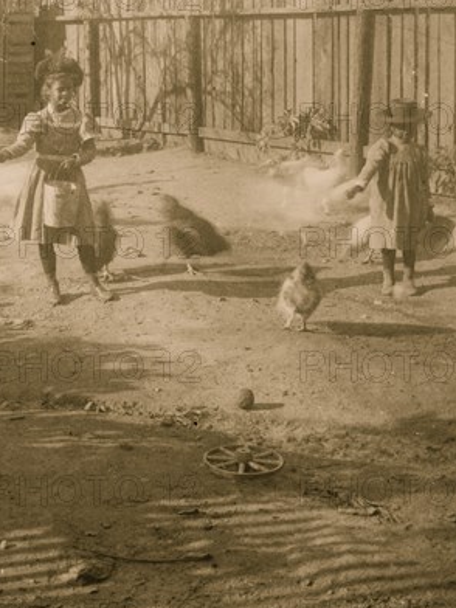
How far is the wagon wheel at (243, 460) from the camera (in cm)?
611.3
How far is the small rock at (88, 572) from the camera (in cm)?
503.5
